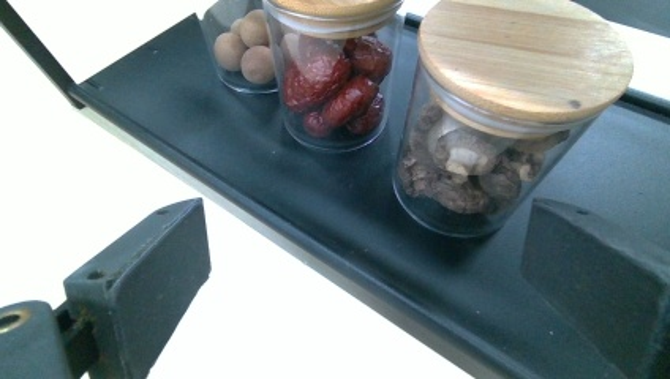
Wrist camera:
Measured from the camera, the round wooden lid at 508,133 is 109 millimetres away.
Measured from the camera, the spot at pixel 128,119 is 208 millimetres away.
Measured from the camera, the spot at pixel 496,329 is 146 millimetres away.
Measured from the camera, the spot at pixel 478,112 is 106 millimetres away.
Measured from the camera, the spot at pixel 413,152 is 147 millimetres away.
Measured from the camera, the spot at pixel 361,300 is 161 millimetres away.
